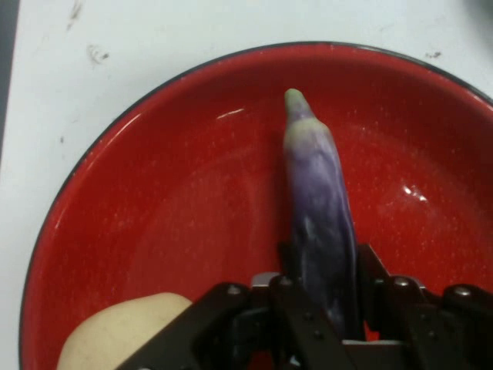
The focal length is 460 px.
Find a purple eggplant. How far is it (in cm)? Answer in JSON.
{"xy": [322, 247], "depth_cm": 17.8}
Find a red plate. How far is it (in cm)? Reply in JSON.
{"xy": [173, 204], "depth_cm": 23.9}
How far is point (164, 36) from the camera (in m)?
0.271
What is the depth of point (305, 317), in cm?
11.2
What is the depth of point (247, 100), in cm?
23.4
